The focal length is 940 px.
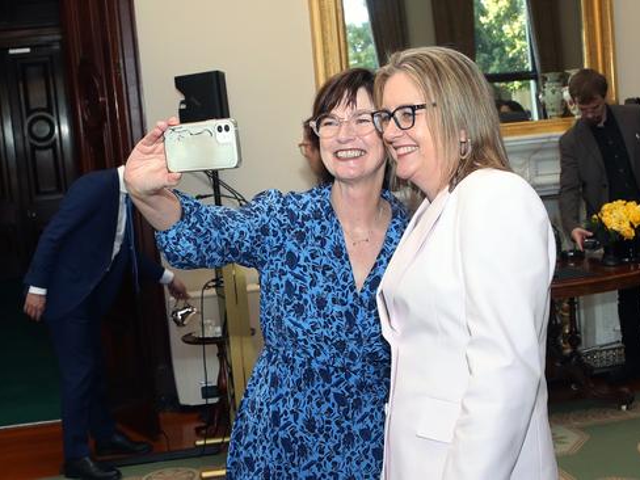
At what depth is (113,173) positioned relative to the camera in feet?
15.0

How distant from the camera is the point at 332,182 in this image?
2.28m

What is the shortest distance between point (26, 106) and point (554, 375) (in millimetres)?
8702

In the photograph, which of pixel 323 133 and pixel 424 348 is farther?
pixel 323 133

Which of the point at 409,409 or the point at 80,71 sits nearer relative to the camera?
the point at 409,409

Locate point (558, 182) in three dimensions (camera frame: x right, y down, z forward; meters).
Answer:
(1.56, -0.37, 6.15)

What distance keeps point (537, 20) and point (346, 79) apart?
4579mm

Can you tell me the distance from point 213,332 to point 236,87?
1.56m

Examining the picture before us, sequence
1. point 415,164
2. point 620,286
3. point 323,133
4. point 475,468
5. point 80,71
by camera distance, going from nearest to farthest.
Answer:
point 475,468 < point 415,164 < point 323,133 < point 620,286 < point 80,71

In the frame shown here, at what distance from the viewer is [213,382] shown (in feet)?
19.3

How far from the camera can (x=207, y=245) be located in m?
1.92

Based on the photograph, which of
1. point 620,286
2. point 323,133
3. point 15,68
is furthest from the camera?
point 15,68

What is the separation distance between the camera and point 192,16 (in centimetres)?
575

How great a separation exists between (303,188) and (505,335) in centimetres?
459

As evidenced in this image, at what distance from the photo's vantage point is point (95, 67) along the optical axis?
551 centimetres

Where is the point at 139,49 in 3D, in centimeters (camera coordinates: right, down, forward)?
(-109, -116, 571)

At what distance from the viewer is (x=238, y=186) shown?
588 cm

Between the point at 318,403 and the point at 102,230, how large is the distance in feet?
9.06

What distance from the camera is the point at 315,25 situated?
587cm

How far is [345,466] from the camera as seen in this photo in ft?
6.80

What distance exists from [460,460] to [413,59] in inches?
27.4

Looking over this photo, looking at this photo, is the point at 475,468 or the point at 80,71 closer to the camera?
the point at 475,468

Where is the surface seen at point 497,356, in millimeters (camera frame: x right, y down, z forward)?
(267, 175, 1409)
